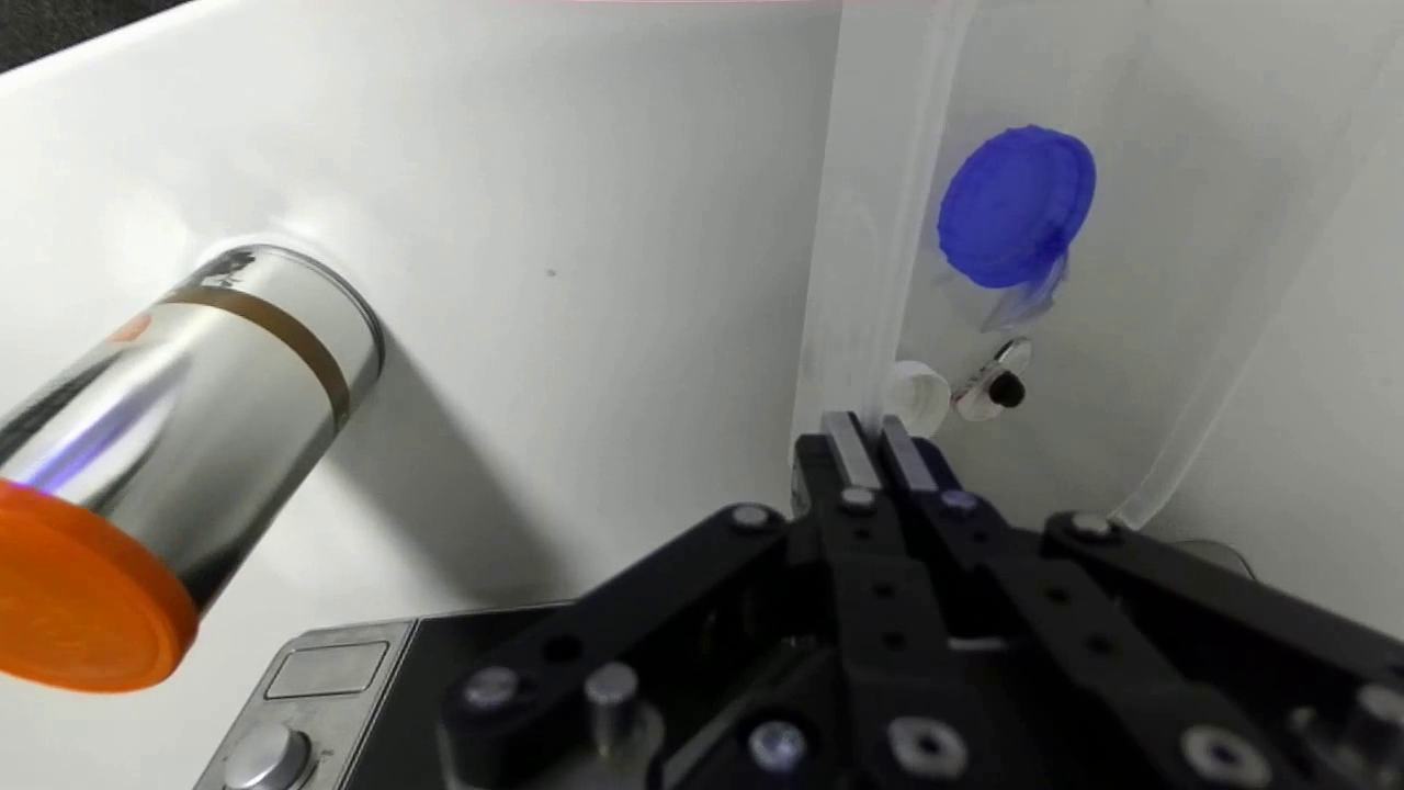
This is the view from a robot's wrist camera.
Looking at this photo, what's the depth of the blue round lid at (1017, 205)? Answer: Depth: 223 millimetres.
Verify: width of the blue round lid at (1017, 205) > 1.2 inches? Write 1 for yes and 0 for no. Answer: 1
